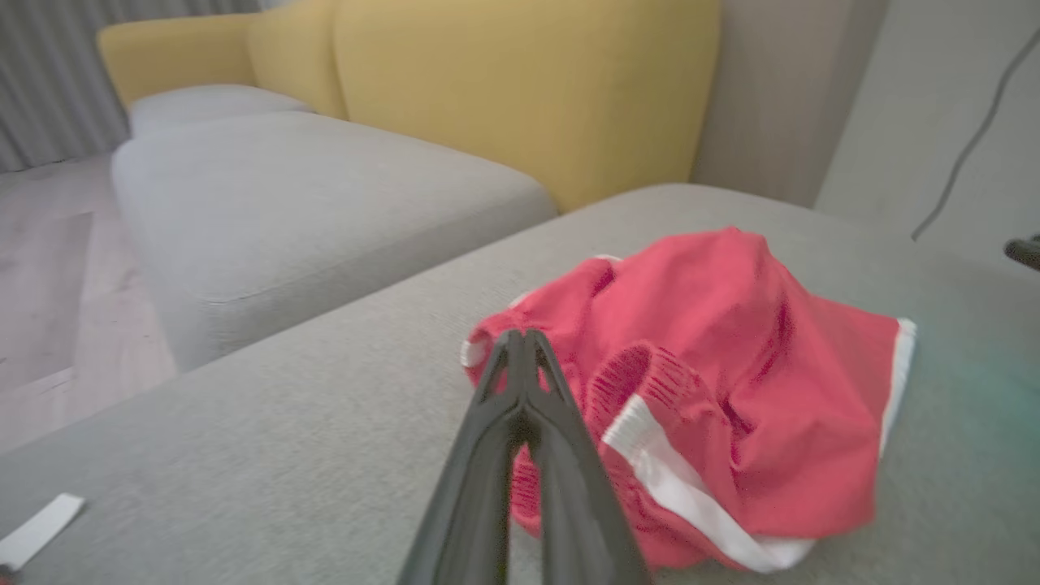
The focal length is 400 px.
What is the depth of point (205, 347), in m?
0.401
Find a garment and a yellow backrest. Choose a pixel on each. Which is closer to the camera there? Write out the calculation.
Garment: pixel (734, 374), depth ≈ 19.2 cm
Yellow backrest: pixel (557, 86), depth ≈ 63.6 cm
Comparison: 19.2 < 63.6
Closer: garment
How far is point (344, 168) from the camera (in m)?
0.618
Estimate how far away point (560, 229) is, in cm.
42.7
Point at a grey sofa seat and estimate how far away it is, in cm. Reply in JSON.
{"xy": [290, 208], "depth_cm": 50.6}
